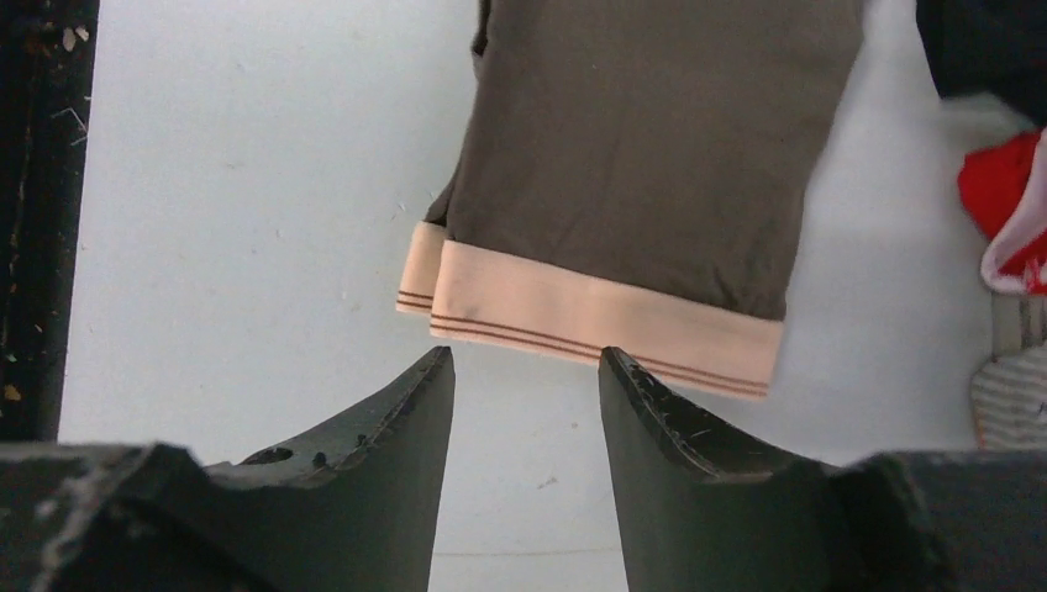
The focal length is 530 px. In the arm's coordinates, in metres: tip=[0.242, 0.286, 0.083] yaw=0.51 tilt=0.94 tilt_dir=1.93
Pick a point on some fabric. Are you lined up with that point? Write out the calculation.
Fabric: pixel (609, 231)
Where the gripper would land if it went straight down: (496, 349)
Offset right in the image ~ 0.043 m
Offset up in the image ~ 0.046 m
Image right, in the arm's axes = (cos(yaw), sin(yaw)) = (cos(0.51), sin(0.51)) = (0.873, 0.488)
Image up, in the arm's axes = (-sin(yaw), cos(yaw)) = (-0.488, 0.873)
Move = offset right * image right + offset up * image up = 0.043 * (0.873, 0.488) + 0.046 * (-0.488, 0.873) = (0.015, 0.061) m
Goal = tip + move = (0.242, 0.286) + (0.015, 0.061) = (0.257, 0.347) m
Length of the move = sqrt(0.015**2 + 0.061**2) = 0.063 m
Lined up (within 0.02 m)? 0.063 >= 0.02, so no
